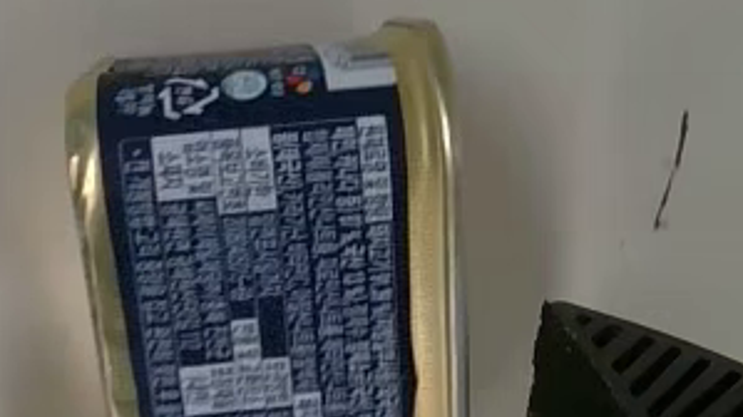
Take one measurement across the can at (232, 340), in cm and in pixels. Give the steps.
Real span ≈ 5.0 cm
Edges: (97, 347), (462, 329)
Span in pixels = √((462 - 97)² + (347 - 329)²) = 365 px
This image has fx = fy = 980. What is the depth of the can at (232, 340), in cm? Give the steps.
Depth = focal length · real span / span in pixels = 980 · 5.0 / 365 = 13.4 cm
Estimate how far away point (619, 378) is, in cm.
10.3
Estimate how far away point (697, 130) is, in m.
0.19
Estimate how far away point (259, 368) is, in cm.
13.3
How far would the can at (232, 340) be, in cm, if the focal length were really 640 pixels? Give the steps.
Depth = focal length · real span / span in pixels = 640 · 5.0 / 365 = 8.8 cm
